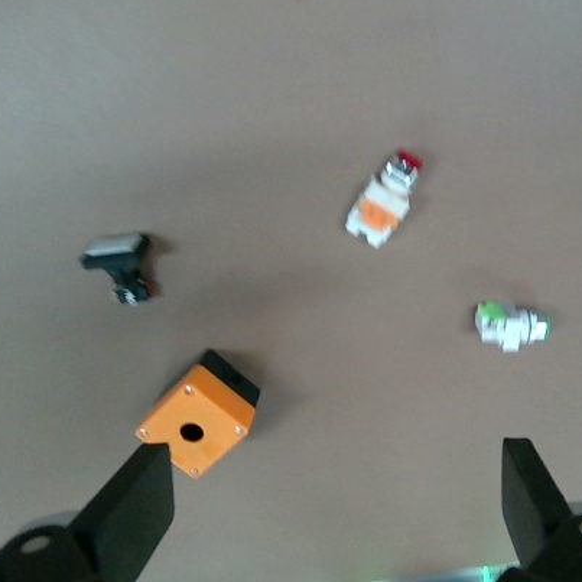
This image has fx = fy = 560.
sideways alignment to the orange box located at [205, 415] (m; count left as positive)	0.142
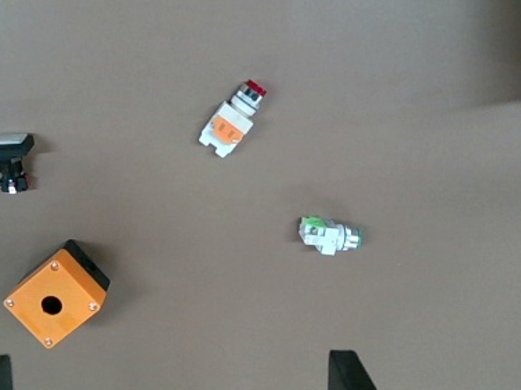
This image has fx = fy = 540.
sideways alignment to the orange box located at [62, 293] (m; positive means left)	0.141
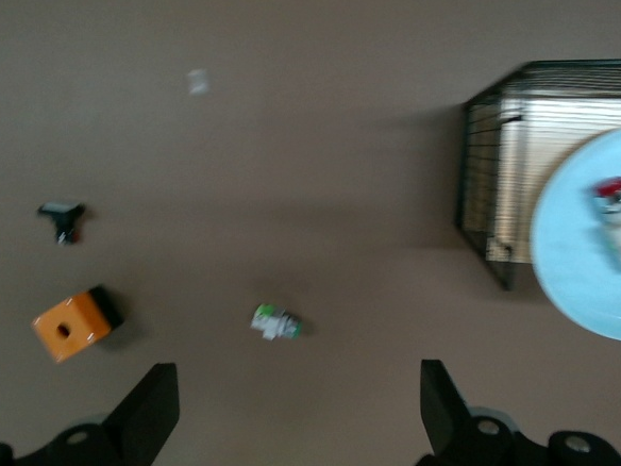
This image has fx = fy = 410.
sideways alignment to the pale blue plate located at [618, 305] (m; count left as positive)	-0.266
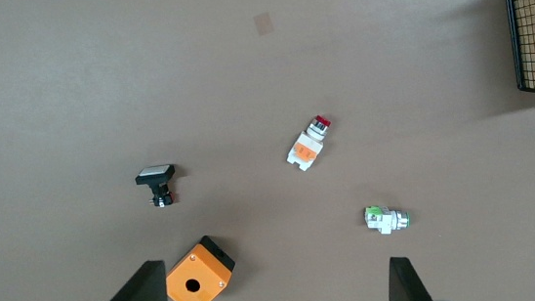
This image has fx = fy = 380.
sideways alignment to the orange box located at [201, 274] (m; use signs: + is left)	0.141
